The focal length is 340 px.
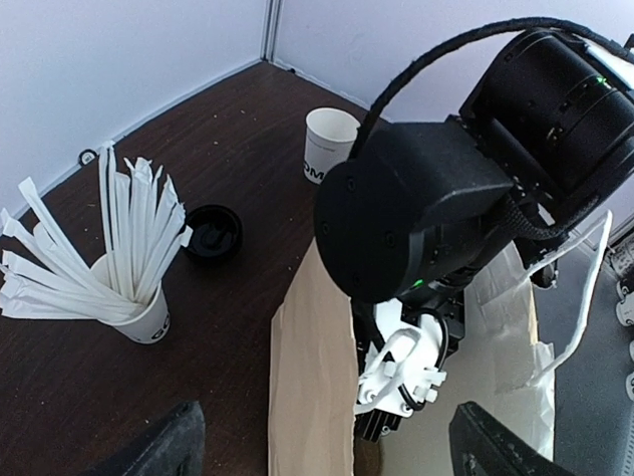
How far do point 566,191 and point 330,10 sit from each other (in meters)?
0.772

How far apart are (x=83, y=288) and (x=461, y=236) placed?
1.024 ft

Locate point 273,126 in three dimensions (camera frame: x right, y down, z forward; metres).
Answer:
(-0.088, -0.225, 0.651)

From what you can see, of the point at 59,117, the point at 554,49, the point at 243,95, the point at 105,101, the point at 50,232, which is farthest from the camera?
the point at 243,95

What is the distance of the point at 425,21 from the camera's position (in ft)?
1.937

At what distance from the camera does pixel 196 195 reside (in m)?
0.519

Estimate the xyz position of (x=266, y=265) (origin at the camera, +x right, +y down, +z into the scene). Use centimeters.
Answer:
(-7.2, 3.9, 47.2)

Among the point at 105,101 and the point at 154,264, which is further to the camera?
the point at 105,101

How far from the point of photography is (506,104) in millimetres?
131

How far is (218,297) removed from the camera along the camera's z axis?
431mm

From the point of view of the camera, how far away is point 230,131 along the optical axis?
62.2cm

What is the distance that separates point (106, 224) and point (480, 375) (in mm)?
368

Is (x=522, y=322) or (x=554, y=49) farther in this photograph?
(x=522, y=322)

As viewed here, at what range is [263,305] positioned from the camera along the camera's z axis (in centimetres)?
43.7

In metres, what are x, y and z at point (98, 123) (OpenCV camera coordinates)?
(-0.418, -0.223, 0.531)

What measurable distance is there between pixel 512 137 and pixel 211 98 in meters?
0.676

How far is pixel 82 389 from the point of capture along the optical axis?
322 millimetres

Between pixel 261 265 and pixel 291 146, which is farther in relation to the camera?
pixel 291 146

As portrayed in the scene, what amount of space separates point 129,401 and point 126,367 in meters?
0.044

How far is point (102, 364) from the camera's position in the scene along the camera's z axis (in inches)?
13.66

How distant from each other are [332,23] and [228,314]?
69.4cm

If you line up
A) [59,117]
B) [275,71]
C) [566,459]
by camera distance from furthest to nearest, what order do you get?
1. [275,71]
2. [59,117]
3. [566,459]

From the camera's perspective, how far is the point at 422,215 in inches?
4.03
